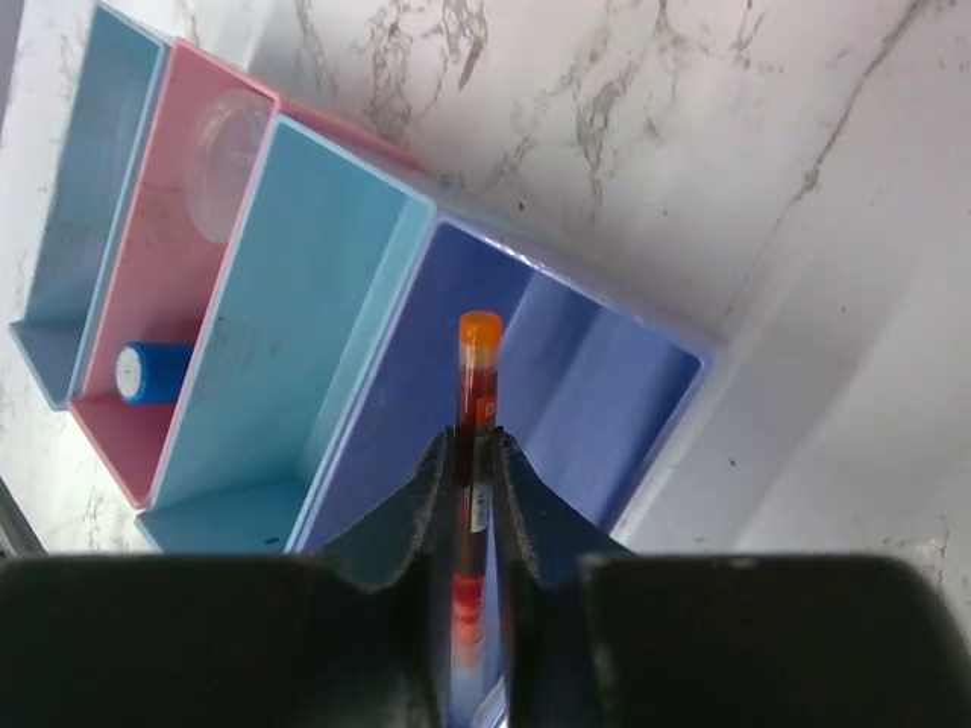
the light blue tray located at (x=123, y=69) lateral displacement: 6.4 in to the left.
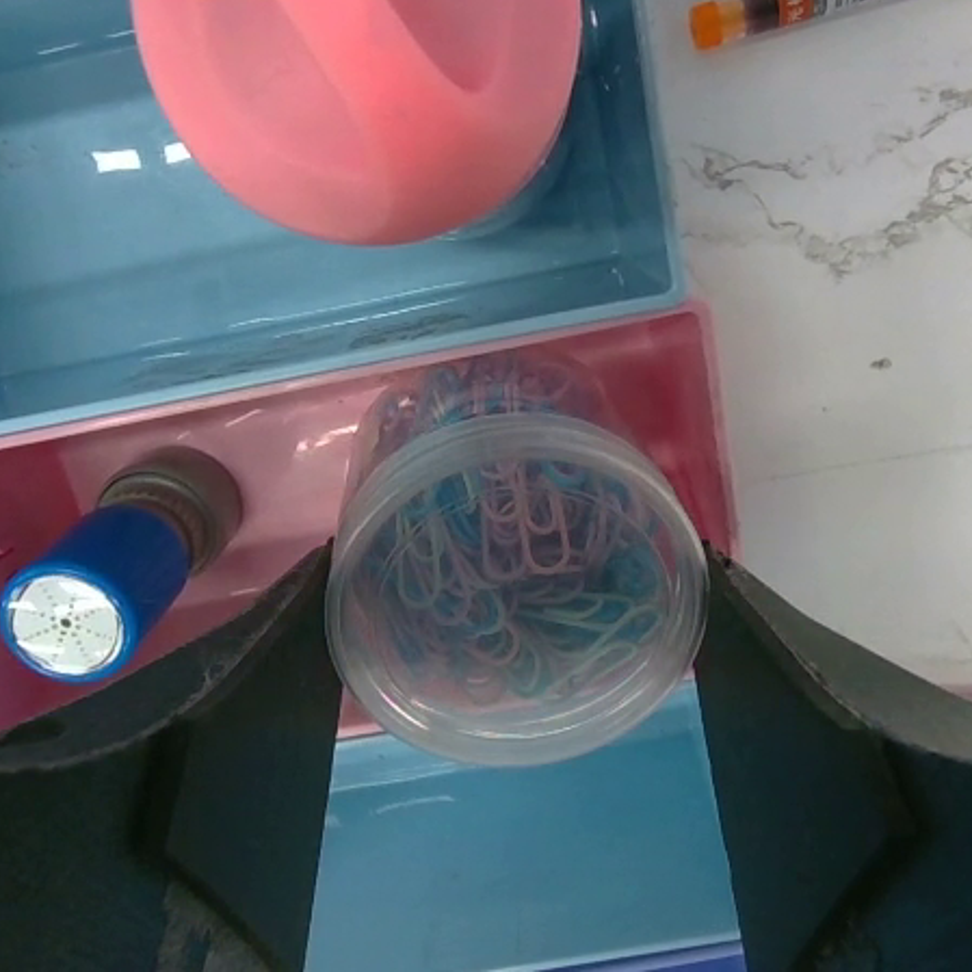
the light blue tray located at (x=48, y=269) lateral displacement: 4.5 in to the left.
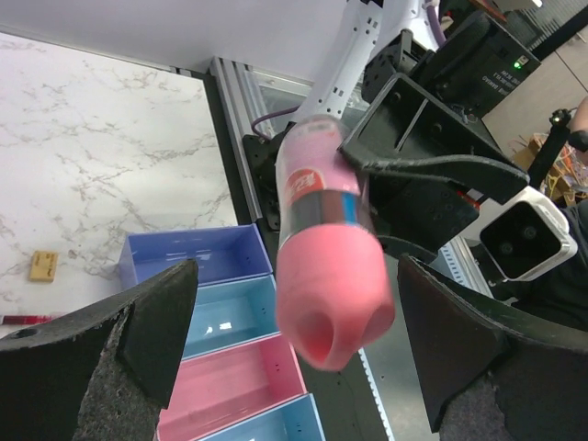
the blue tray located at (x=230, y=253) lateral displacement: 4.0 in to the left.
